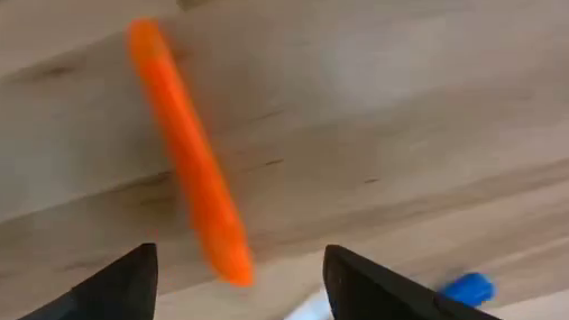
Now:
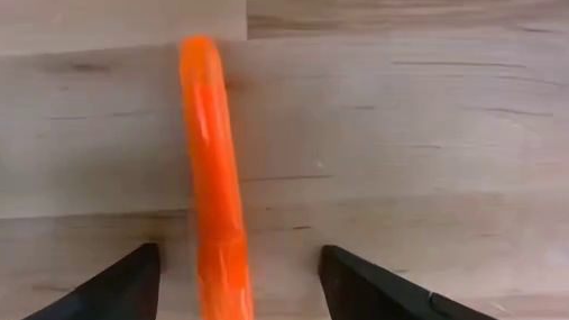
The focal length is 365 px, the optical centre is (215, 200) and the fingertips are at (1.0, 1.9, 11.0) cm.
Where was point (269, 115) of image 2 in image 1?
[219, 72]
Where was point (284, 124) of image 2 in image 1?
[232, 77]
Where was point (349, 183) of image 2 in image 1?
[299, 115]
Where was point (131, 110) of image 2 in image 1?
[108, 98]
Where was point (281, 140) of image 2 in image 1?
[234, 92]
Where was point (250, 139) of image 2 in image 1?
[209, 97]
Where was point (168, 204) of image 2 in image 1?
[163, 168]
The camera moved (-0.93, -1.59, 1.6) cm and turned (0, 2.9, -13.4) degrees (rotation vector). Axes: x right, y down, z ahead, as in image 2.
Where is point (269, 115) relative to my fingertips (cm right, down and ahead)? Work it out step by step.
Same point in image 1: (219, 72)
Lens distortion: small
Corrected for the turn = (219, 72) rotated by (0, -2.9, 13.4) degrees = (230, 74)
Parallax in y = 74 − 115 = -41 px
Pixels from centre = 74 − 200 = -126 px
Depth = (focal length × move down − pixels from centre × move ahead) ÷ parallax = (365 × (-1.59) − (-126) × 1.6) ÷ (-41) = (-580.35 − (-201.6)) ÷ (-41) = -378.75 ÷ (-41) = 9.2 cm
Right of the camera = (x − centre x) × depth ÷ focal length = (269 − 215) × 9.2 ÷ 365 = 1.4 cm
Down from the camera = (y − centre y) × depth ÷ focal length = (115 − 200) × 9.2 ÷ 365 = -2.1 cm
Offset = (right, down, depth) − fingertips = (1.4, -2.1, 9.2) − (1.0, 1.9, 11.0) = (0.4, -4.0, -1.8) cm
Between the fingers? no
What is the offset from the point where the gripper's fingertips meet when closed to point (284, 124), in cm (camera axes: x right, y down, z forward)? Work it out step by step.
Same point in image 1: (232, 77)
Lens distortion: small
Corrected for the turn = (232, 77) rotated by (0, -2.9, 13.4) degrees = (242, 82)
Parallax in x = 242 − 284 = -42 px
Pixels from centre = 242 − 215 = 27 px
Depth = (focal length × move right − pixels from centre × move ahead) ÷ parallax = (365 × (-0.93) − 27 × 1.6) ÷ (-42) = (-339.45 − 43.2) ÷ (-42) = -382.65 ÷ (-42) = 9.1 cm
Right of the camera = (x − centre x) × depth ÷ focal length = (284 − 215) × 9.1 ÷ 365 = 1.7 cm
Down from the camera = (y − centre y) × depth ÷ focal length = (124 − 200) × 9.1 ÷ 365 = -1.9 cm
Offset = (right, down, depth) − fingertips = (1.7, -1.9, 9.1) − (1.0, 1.9, 11.0) = (0.7, -3.8, -1.9) cm
Between the fingers? no
